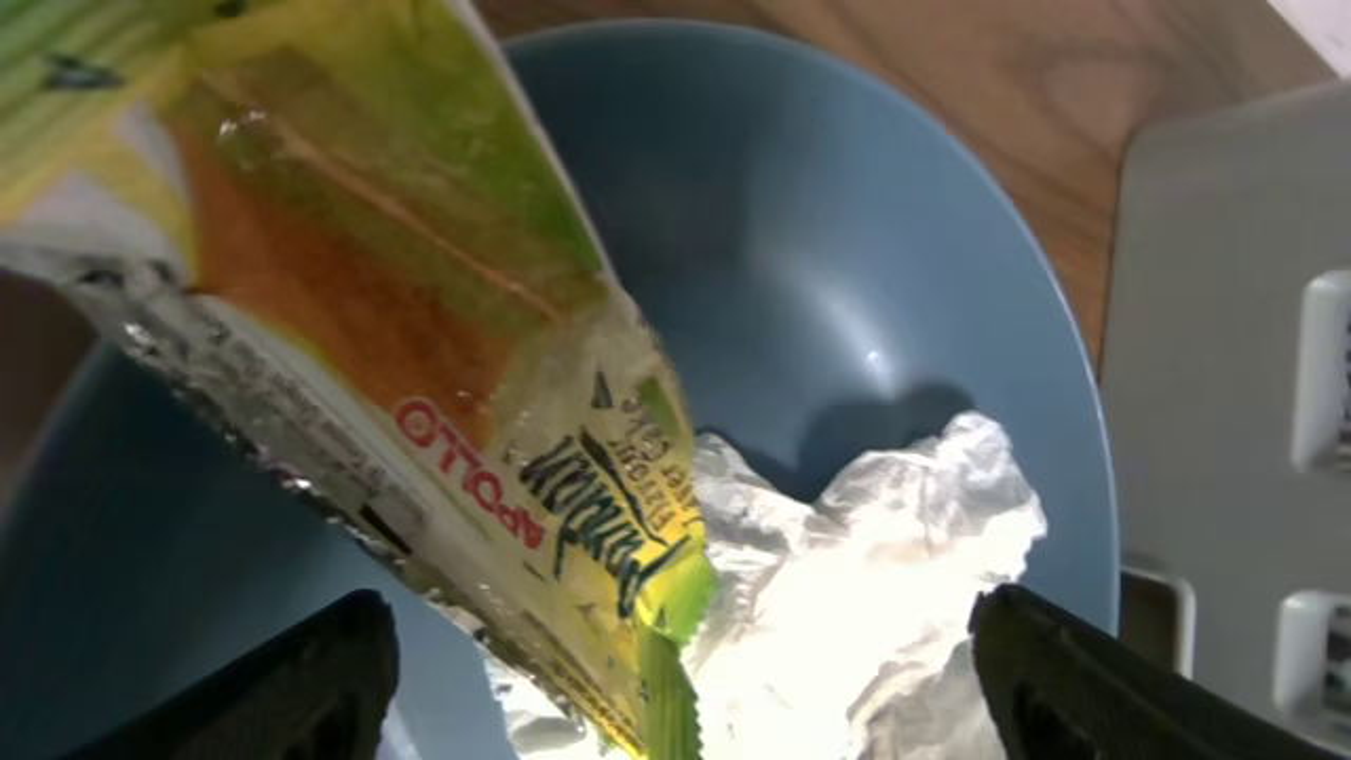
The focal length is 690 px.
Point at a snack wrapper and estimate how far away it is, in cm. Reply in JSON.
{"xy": [288, 199], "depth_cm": 6.2}
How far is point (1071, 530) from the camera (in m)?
0.16
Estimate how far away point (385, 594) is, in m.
0.12
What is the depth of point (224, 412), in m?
0.06
